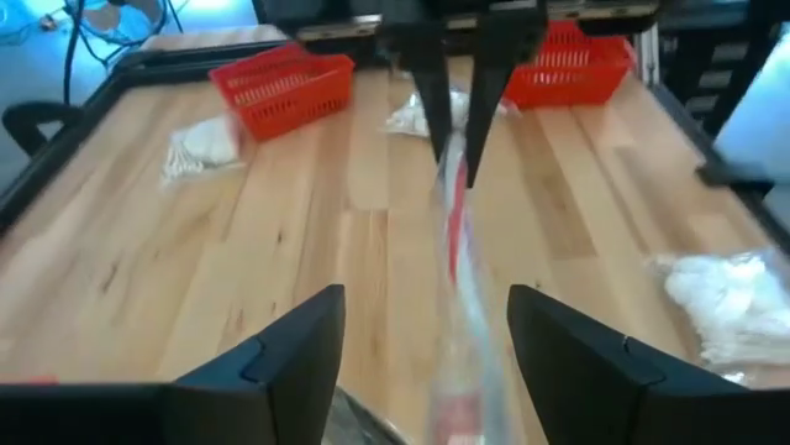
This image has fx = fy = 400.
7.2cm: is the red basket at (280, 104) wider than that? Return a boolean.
True

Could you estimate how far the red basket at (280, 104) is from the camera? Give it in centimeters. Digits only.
46.4

